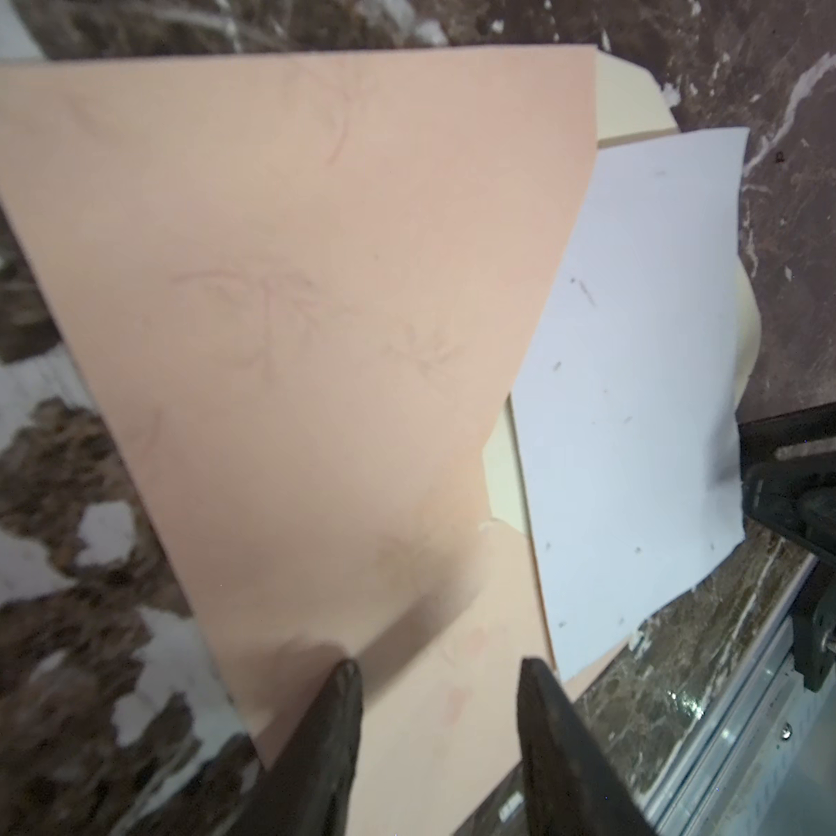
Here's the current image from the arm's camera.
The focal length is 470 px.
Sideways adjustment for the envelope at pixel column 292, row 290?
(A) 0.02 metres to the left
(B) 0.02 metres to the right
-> A
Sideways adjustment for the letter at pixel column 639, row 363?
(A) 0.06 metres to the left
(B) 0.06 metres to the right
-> B
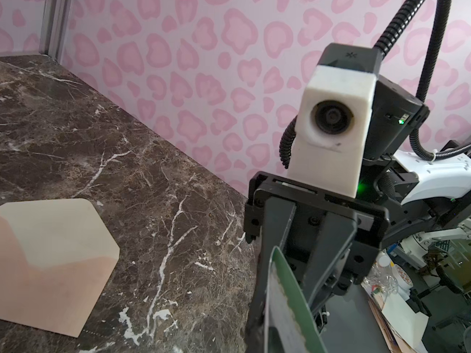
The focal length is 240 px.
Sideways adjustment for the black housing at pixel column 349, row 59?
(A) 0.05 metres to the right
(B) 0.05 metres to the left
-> A
